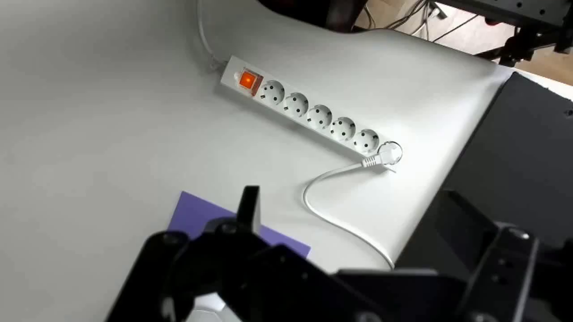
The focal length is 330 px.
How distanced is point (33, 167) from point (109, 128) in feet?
0.551

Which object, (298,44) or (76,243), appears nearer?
(298,44)

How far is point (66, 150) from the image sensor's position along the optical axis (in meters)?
0.596

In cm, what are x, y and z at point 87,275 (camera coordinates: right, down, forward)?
(-39.2, 22.3, 64.4)

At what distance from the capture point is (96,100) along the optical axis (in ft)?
1.887

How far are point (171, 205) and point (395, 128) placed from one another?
0.420 metres

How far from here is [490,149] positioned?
54.6cm

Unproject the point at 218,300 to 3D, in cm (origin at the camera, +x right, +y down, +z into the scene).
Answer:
(-9.7, 19.1, 45.4)

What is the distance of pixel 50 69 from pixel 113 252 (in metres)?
0.347

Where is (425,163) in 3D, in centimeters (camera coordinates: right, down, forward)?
(23.5, 0.3, 56.4)

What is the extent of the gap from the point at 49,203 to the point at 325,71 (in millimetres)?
564

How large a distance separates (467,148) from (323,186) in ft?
0.813

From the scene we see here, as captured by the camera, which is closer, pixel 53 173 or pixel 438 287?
pixel 438 287

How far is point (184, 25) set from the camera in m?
0.543

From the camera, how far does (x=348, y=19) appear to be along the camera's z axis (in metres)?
0.524

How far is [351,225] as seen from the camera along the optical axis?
592 mm

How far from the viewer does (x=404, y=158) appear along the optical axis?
0.564 meters

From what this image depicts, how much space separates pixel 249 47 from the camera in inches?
21.42

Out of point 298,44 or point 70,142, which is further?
point 70,142

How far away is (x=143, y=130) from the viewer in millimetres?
580

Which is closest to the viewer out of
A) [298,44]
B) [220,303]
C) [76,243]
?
[220,303]

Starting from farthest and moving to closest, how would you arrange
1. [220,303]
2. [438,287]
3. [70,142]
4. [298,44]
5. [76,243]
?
[76,243]
[70,142]
[298,44]
[220,303]
[438,287]

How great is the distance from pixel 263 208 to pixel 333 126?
195mm
